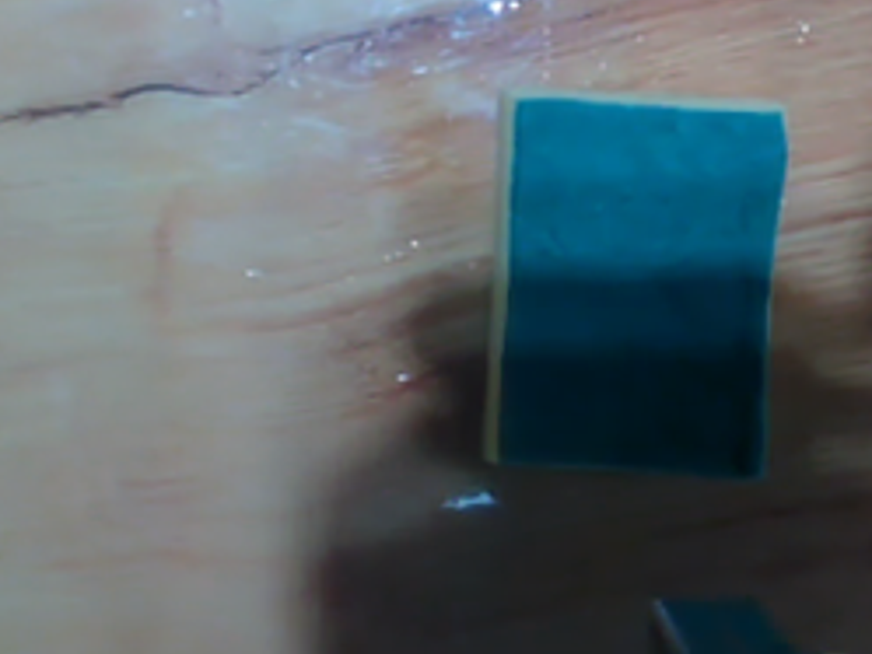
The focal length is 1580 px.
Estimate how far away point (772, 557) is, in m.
0.436
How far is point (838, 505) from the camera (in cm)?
43.4
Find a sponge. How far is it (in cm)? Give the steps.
Position in the image: (639, 176)
Edges: (625, 471), (647, 101)
Span in pixels = sqrt((647 - 625)^2 + (471 - 101)^2) = 371 px
Real span: about 10.0 cm
Distance from the camera = focal length * real span / span in pixels = 1580 * 10.0 / 371 = 42.6 cm
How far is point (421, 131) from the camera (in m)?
0.415
